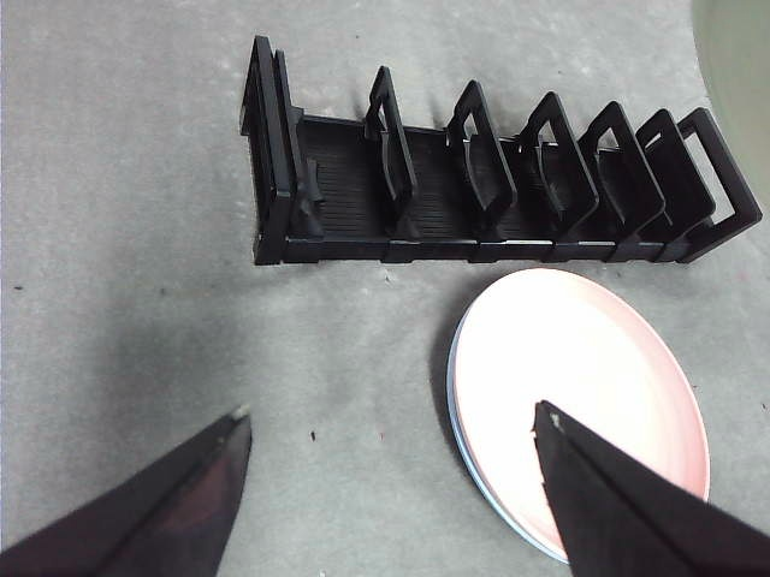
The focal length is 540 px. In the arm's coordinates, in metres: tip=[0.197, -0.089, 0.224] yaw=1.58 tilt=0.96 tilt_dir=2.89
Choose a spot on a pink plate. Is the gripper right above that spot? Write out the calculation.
Pink plate: pixel (549, 335)
Spot straight below the gripper: (264, 543)
Offset right in the picture: about 0.195 m
Offset up in the picture: about 0.149 m
Picture right, in the arm's axes = (cos(yaw), sin(yaw)) = (cos(1.58), sin(1.58)) = (-0.009, 1.000)
Picture up, in the arm's axes = (-sin(yaw), cos(yaw)) = (-1.000, -0.009)
Move = offset right * picture right + offset up * picture up = 0.195 * (-0.009, 1.000) + 0.149 * (-1.000, -0.009) = (-0.151, 0.194) m
Goal = tip + move = (0.197, -0.089) + (-0.151, 0.194) = (0.046, 0.105) m
Length of the move = sqrt((-0.151)^2 + 0.194^2) = 0.246 m
Lined up (within 0.02 m)? 0.246 >= 0.02, so no
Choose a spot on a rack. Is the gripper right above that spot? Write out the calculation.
Rack: pixel (380, 189)
Spot straight below the gripper: (264, 543)
Offset right in the picture: about 0.052 m
Offset up in the picture: about 0.236 m
Picture right, in the arm's axes = (cos(yaw), sin(yaw)) = (cos(1.58), sin(1.58)) = (-0.009, 1.000)
Picture up, in the arm's axes = (-sin(yaw), cos(yaw)) = (-1.000, -0.009)
Move = offset right * picture right + offset up * picture up = 0.052 * (-0.009, 1.000) + 0.236 * (-1.000, -0.009) = (-0.236, 0.050) m
Goal = tip + move = (0.197, -0.089) + (-0.236, 0.050) = (-0.039, -0.039) m
Length of the move = sqrt((-0.236)^2 + 0.050^2) = 0.241 m
Lined up (within 0.02 m)? 0.241 >= 0.02, so no
